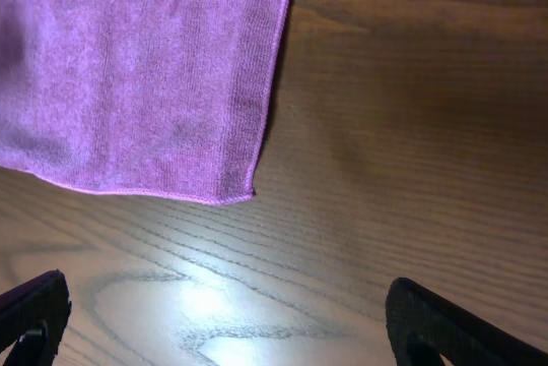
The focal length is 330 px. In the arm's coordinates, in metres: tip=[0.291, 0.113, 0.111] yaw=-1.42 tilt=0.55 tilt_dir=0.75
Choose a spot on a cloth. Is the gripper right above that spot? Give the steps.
Cloth: at (116, 92)
Going straight down, the gripper lands at: (287, 239)
Gap right in the image ≈ -0.131 m
Gap up in the image ≈ 0.105 m
Image right, in the arm's axes = (cos(yaw), sin(yaw)) = (cos(-1.42), sin(-1.42)) = (0.150, -0.989)
Image up, in the arm's axes = (-sin(yaw), cos(yaw)) = (0.989, 0.150)
Move = gap right * image right + gap up * image up = -0.131 * (0.150, -0.989) + 0.105 * (0.989, 0.150) = (0.084, 0.145) m
Goal = tip + move = (0.291, 0.113) + (0.084, 0.145) = (0.375, 0.258) m
Length of the move = sqrt(0.084^2 + 0.145^2) = 0.168 m
Lined up (within 0.02 m)? 0.168 >= 0.02, so no
